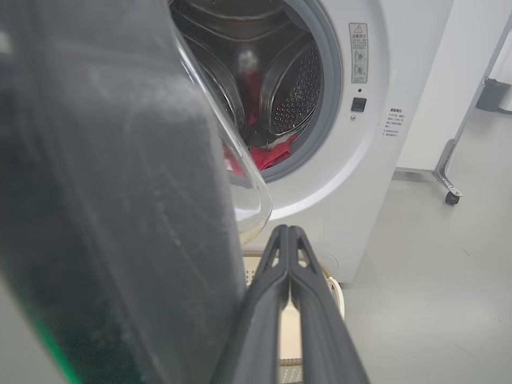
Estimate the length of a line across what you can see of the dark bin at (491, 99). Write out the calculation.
Physical size ~ 23.9 cm
Edge pixels: (488, 110), (498, 82)
Size in the image = sqrt((498 - 488)**2 + (110 - 82)**2) = 30 px
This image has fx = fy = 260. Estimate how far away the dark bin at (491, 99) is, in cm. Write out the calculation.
Depth = focal length * physical size / size in the image = 260 * 23.9 / 30 = 207.1 cm
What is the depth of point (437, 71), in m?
0.856
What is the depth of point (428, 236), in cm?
83.1
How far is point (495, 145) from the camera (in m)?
1.620
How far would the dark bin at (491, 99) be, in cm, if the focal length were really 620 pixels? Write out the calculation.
Depth = focal length * physical size / size in the image = 620 * 23.9 / 30 = 493.9 cm
